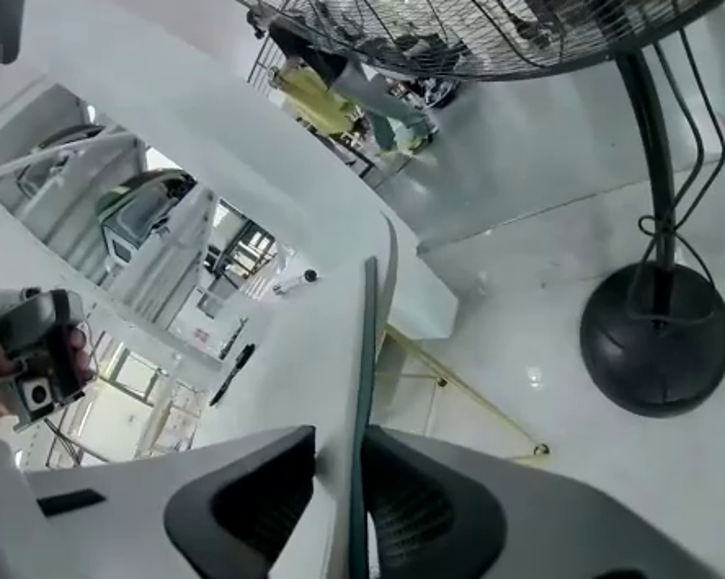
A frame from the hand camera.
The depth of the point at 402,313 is 93.4 cm.
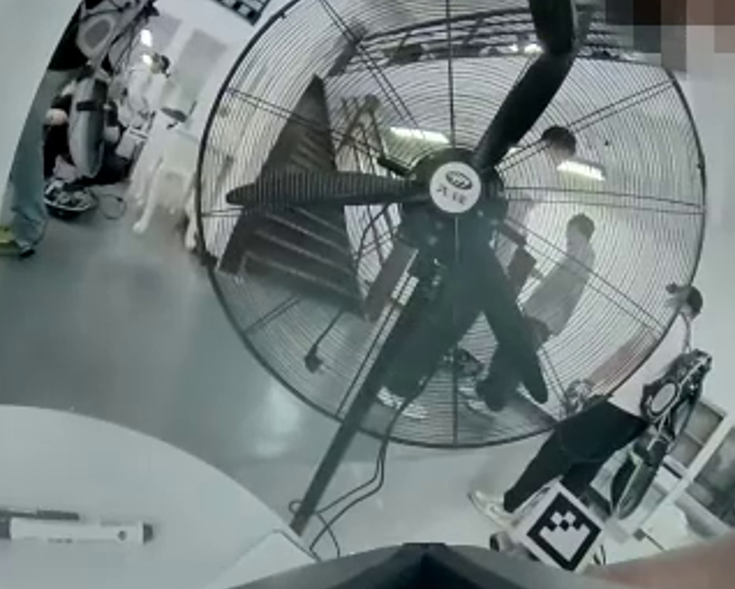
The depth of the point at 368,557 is 8.1 cm.
